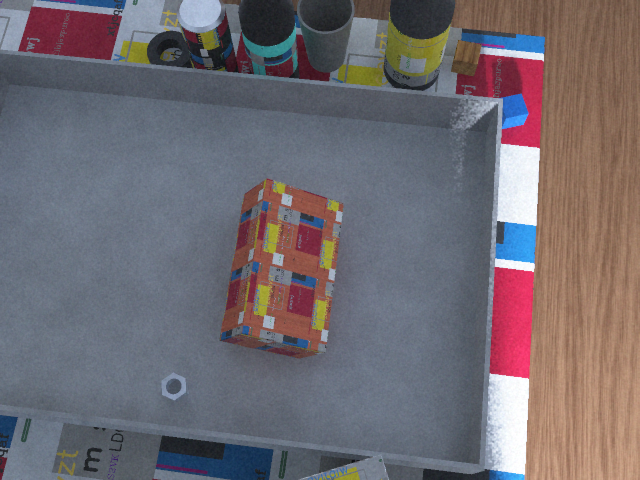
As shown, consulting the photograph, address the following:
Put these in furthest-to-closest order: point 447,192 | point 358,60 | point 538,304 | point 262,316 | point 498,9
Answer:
point 498,9
point 538,304
point 358,60
point 447,192
point 262,316

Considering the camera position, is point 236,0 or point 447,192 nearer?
point 447,192

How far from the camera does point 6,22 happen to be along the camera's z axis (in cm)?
99.2

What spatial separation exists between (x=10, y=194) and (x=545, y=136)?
1.116m

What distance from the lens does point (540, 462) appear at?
1.406m

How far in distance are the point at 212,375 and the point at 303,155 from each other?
279 mm

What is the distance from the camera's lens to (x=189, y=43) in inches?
33.79

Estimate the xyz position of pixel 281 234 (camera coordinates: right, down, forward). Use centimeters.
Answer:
(-4.0, -0.6, 79.5)

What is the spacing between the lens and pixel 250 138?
3.043 feet

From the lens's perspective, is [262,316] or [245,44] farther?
[245,44]

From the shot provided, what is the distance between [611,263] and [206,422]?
39.69 inches

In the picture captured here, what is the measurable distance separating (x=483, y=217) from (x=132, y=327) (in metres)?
0.412

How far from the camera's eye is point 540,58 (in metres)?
0.961

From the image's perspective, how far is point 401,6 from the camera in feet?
2.688

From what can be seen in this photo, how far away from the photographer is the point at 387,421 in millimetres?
814

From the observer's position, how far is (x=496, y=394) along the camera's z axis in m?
0.824

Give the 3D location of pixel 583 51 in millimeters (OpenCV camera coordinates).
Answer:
(578, -413, 1691)
